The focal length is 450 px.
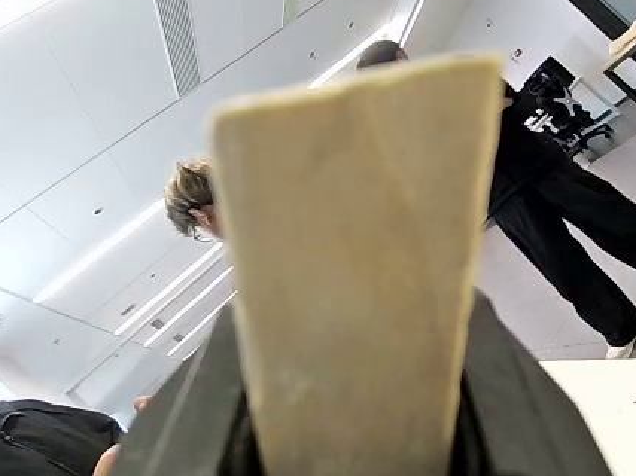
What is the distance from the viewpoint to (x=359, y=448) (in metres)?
0.061

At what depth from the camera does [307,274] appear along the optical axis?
0.185 ft

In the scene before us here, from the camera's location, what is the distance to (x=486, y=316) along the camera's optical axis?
72mm

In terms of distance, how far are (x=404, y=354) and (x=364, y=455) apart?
0.016 meters

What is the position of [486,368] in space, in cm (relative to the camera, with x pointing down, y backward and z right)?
(1.9, -6.3, 2.4)

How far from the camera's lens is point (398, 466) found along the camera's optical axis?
61 mm

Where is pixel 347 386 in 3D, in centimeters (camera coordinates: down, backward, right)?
(1.9, -5.8, 0.4)

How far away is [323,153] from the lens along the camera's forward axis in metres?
0.052

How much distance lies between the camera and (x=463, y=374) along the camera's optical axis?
0.205 ft

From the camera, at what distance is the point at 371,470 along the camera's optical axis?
0.203ft

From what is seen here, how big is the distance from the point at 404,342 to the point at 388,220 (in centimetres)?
1.6

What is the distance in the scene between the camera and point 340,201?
53 mm

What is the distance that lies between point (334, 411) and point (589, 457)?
33 mm

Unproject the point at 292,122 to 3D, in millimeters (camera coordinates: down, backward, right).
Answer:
(-13, -50, -3)

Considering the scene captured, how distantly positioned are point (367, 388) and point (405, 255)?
18mm

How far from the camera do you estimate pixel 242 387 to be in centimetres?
6.4

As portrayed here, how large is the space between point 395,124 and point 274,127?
0.044 ft
